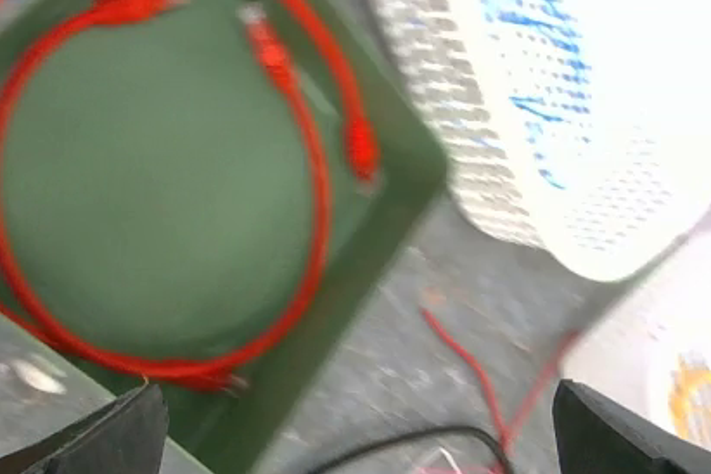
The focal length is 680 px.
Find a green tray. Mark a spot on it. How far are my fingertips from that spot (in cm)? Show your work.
Where the fingertips would meet: at (358, 402), depth ≈ 14.9 cm
Green tray: at (158, 184), depth ≈ 31.6 cm
Forward = object depth - fingertip depth = 31.6 - 14.9 = 16.7 cm
Right of the fingertips ≈ -9.5 cm
Down from the fingertips ≈ -8.1 cm
Straight-line distance = √(forward² + right² + down²) = √(16.7² + (-9.5)² + (-8.1)²) = 20.9 cm
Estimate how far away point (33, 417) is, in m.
0.293
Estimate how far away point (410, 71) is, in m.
0.381
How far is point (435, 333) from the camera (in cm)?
42.8
